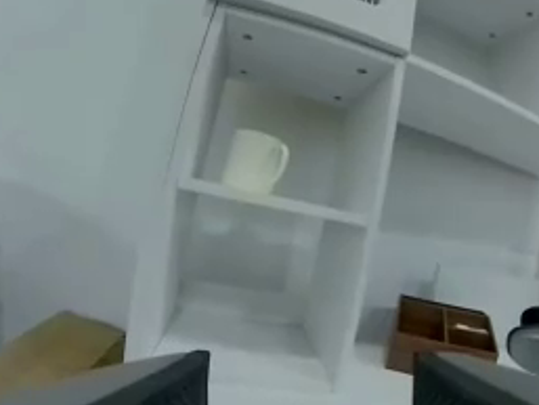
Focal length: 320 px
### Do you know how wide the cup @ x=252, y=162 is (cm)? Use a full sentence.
From the image, the width of the cup @ x=252, y=162 is estimated at 8.1 cm.

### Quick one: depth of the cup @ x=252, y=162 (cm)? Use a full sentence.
From the lens, the cup @ x=252, y=162 is about 45.4 cm away.

